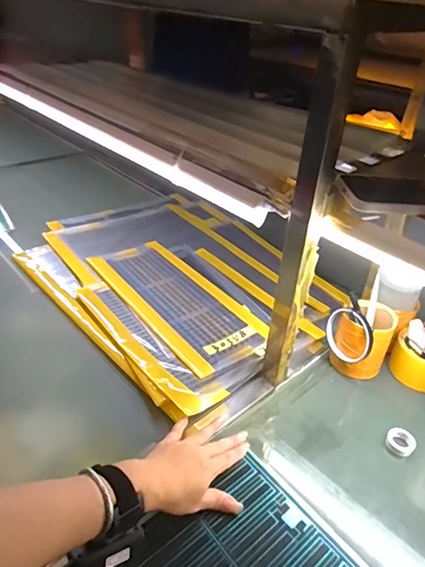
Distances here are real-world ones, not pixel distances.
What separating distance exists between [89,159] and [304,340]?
825 mm

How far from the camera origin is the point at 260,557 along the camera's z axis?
464 millimetres

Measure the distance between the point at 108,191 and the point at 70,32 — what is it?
542 millimetres

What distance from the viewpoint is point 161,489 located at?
1.404ft

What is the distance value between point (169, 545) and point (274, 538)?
11.7cm

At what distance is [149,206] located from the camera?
1.147 metres

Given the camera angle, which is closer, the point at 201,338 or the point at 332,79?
the point at 332,79

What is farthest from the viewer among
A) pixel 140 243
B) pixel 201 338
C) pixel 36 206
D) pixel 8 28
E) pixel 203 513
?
pixel 8 28

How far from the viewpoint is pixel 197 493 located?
470 millimetres

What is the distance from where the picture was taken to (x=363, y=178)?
585mm

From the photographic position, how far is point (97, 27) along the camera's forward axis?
1334 mm

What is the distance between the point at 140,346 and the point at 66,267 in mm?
287

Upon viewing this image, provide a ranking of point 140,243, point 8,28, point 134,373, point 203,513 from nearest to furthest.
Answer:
point 203,513 → point 134,373 → point 140,243 → point 8,28

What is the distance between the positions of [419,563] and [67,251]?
2.554ft

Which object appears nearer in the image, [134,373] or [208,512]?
[208,512]

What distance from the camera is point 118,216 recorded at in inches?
41.43

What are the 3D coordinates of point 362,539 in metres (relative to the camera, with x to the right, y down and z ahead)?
(0.169, 0.289, 0.484)

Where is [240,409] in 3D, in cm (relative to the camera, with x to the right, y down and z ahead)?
(4.1, 18.6, 63.4)

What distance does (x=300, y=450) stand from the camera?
580 millimetres

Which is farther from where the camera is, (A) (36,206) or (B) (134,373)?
(A) (36,206)

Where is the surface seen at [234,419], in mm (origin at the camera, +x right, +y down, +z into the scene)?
(31, 192, 607)

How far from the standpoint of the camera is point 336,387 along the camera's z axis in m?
0.687

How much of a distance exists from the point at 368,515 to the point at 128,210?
85.1 centimetres
